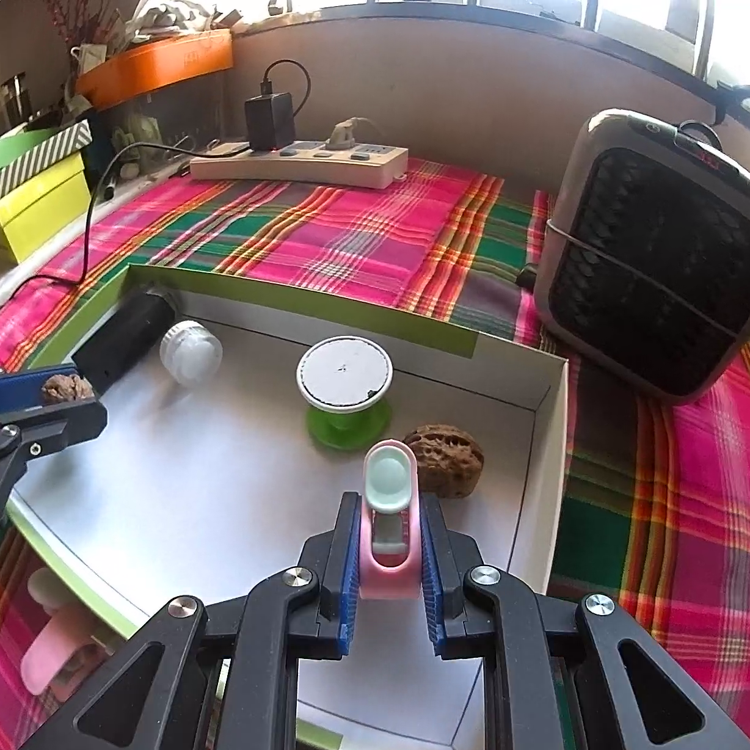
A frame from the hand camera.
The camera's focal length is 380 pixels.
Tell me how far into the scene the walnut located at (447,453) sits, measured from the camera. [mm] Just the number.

123

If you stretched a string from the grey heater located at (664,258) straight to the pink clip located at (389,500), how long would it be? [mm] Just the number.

150

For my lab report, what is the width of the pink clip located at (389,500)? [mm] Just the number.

17

